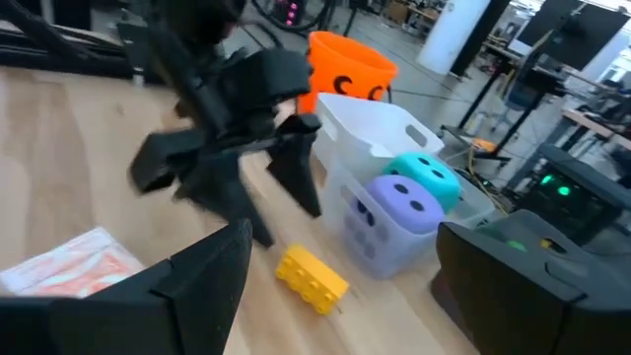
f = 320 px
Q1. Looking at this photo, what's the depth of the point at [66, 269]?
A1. About 225 millimeters

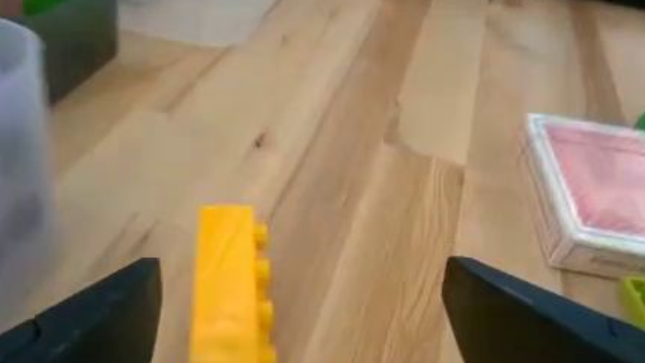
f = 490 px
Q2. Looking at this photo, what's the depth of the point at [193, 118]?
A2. About 258 millimeters

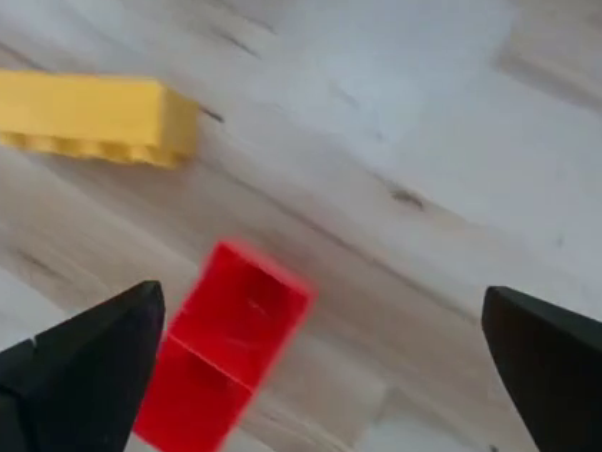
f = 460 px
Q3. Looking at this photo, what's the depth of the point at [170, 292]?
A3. About 172 millimeters

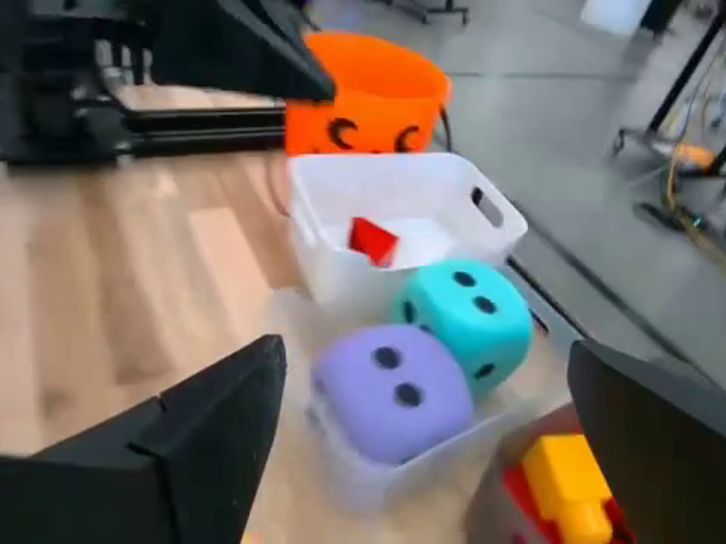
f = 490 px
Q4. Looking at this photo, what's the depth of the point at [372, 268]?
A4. About 383 millimeters

